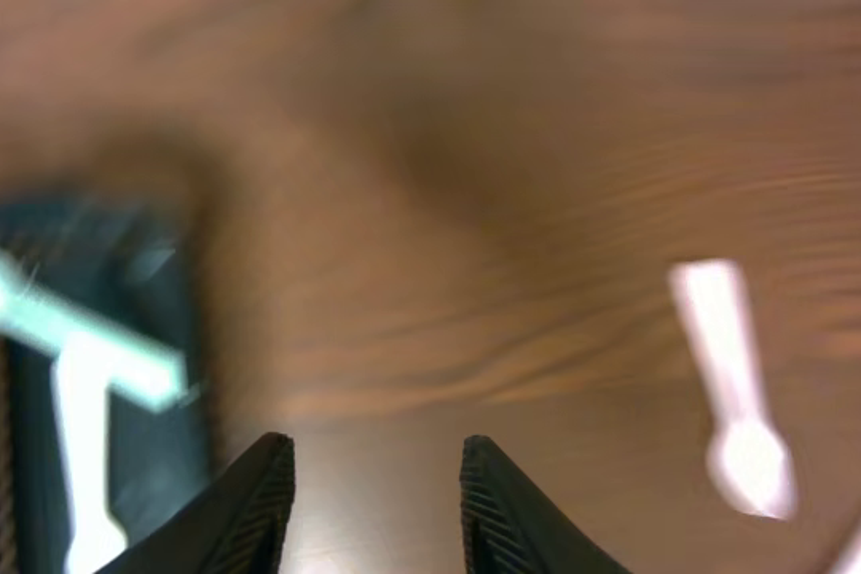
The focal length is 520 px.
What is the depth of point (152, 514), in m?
0.294
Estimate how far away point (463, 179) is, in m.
0.332
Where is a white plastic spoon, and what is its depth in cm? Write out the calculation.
Location: (750, 459)
Opposite edges: (708, 261), (760, 514)
Span in pixels = √((760 − 708)² + (514 − 261)²) = 258 px
Real span ≈ 16.2 cm
Distance = focal length × real span ÷ span in pixels = 520 × 16.2 ÷ 258 = 32.7 cm
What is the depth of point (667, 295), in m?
0.334
